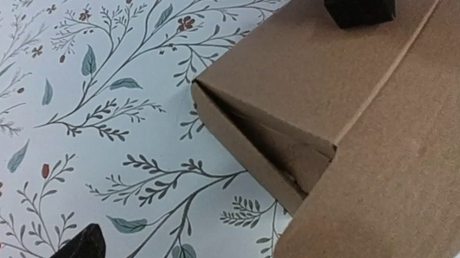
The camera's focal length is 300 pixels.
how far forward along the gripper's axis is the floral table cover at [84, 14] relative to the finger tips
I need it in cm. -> 20.7 cm.
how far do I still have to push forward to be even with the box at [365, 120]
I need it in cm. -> 1.8 cm.
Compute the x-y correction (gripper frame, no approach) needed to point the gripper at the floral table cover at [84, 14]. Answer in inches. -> Left by 5.0 in / up by 1.8 in.
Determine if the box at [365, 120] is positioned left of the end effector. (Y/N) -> N.
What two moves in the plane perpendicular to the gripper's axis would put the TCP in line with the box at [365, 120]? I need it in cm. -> Right by 5.2 cm / up by 3.9 cm.
